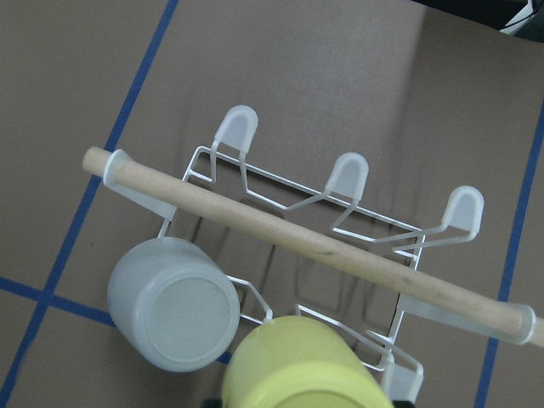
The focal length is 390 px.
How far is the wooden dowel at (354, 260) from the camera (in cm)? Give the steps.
Real span ≈ 21.4 cm
Edge pixels: (117, 169), (520, 324)
Span in the image = √((520 - 117)² + (324 - 169)²) = 432 px
Depth = focal length · real span / span in the image = 390 · 21.4 / 432 = 19.3 cm
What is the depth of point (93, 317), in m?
0.347
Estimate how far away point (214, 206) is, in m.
0.196
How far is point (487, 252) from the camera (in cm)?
37.8
